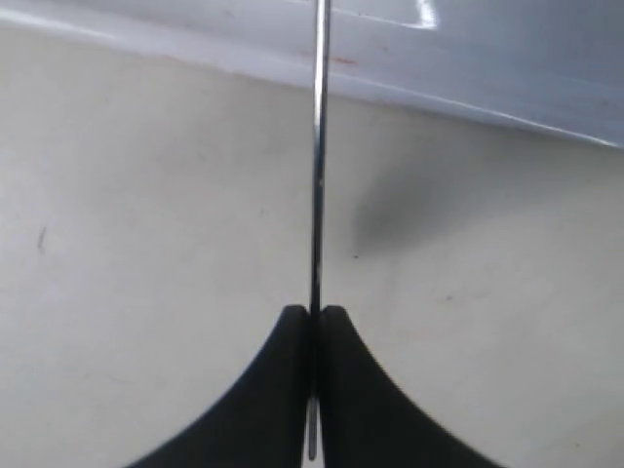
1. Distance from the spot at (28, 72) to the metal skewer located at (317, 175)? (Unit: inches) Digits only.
3.0
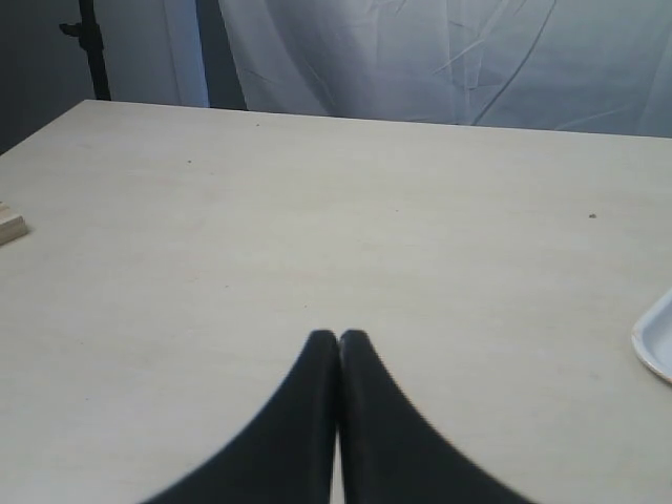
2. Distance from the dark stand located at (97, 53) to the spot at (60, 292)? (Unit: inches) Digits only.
19.1
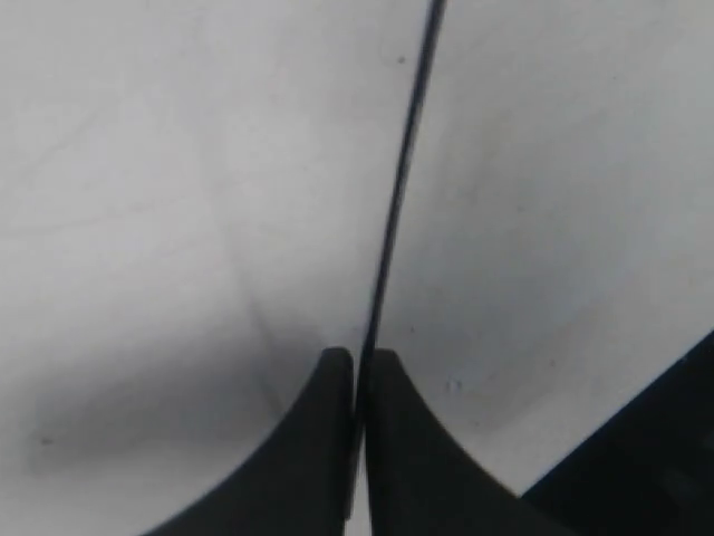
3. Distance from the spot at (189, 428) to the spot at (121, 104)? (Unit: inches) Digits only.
2.8
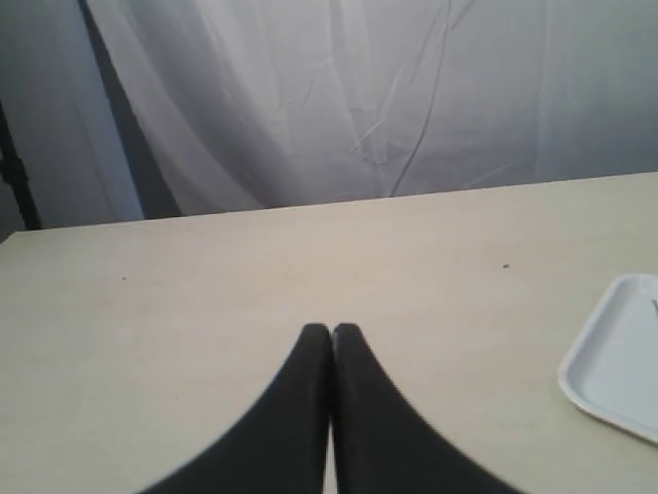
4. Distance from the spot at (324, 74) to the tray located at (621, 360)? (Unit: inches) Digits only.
21.6
